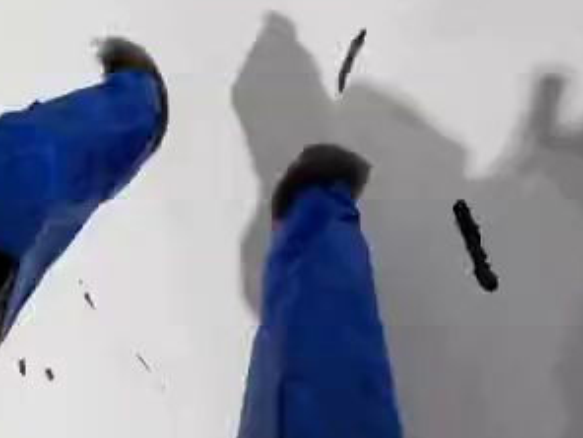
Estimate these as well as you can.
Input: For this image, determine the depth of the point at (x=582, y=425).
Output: ~6.8 in
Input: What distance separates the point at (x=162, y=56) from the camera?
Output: ~8.5 in
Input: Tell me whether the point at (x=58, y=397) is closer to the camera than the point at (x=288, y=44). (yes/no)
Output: no
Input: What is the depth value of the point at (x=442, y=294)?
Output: ~7.3 in
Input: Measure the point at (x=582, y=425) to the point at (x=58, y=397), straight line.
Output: ~5.4 in
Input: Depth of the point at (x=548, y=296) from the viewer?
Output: ~6.9 in
